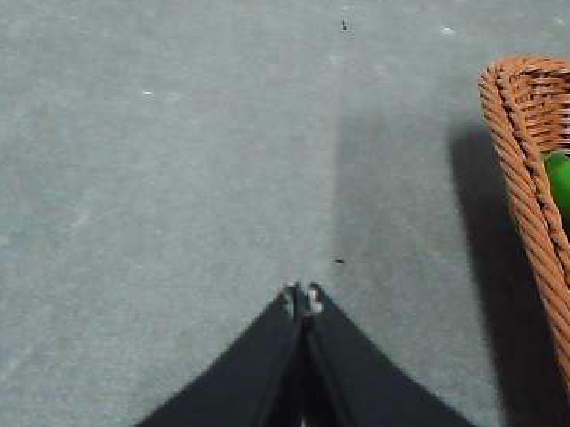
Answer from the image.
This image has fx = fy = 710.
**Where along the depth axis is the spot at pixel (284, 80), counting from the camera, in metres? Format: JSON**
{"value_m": 0.430}

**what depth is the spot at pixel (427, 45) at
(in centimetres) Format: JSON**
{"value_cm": 48.7}

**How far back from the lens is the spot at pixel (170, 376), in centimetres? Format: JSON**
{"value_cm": 25.8}

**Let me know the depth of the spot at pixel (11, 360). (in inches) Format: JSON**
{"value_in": 10.1}

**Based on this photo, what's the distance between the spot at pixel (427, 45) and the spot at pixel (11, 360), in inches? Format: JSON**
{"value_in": 13.6}

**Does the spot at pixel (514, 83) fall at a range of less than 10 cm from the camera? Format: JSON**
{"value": false}

